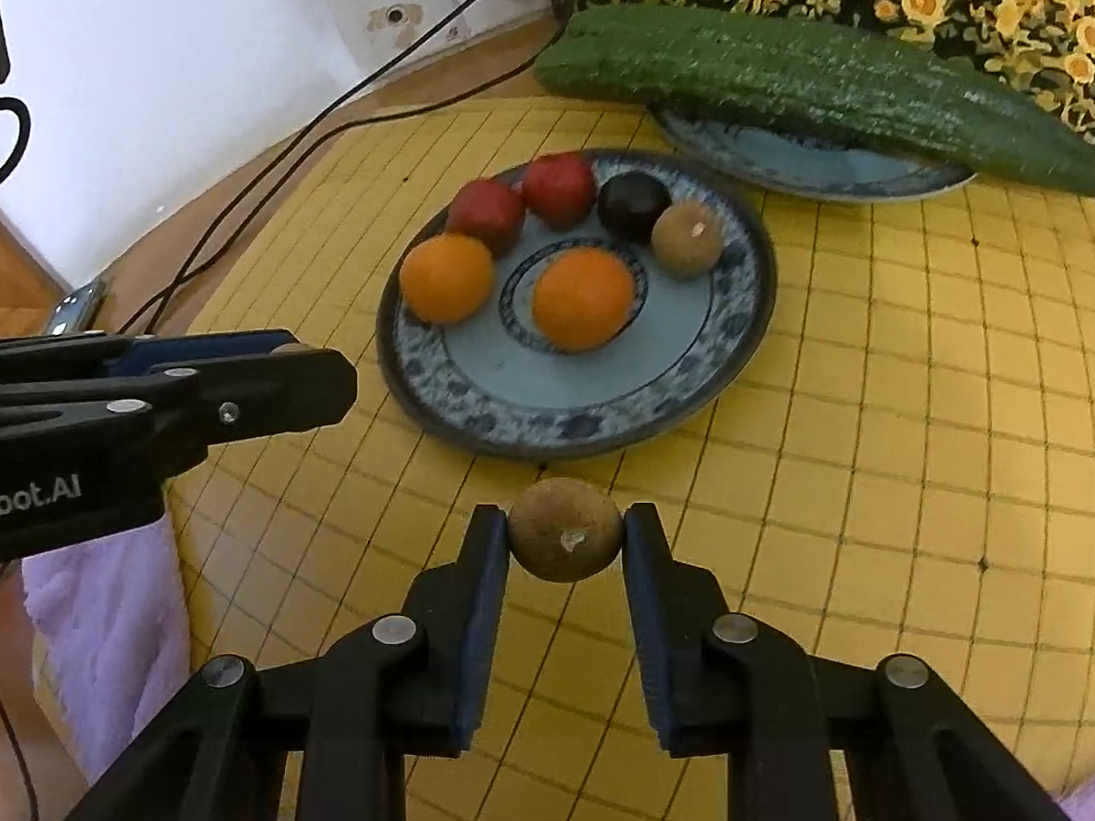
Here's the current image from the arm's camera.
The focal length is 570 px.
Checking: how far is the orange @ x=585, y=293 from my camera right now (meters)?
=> 0.177
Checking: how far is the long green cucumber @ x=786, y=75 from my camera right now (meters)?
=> 0.191
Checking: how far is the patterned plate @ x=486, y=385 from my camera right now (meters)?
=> 0.197
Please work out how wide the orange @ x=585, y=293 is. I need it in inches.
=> 1.4
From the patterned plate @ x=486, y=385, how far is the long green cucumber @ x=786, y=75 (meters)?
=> 0.167
